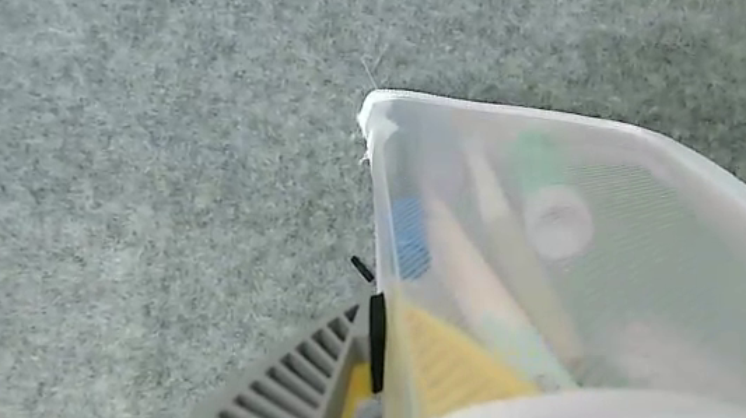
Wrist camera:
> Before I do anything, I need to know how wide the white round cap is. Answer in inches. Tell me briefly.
roughly 0.8 inches
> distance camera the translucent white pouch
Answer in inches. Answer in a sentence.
That's 7.7 inches.
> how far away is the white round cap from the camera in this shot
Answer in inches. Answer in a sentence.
It's 8.0 inches away.
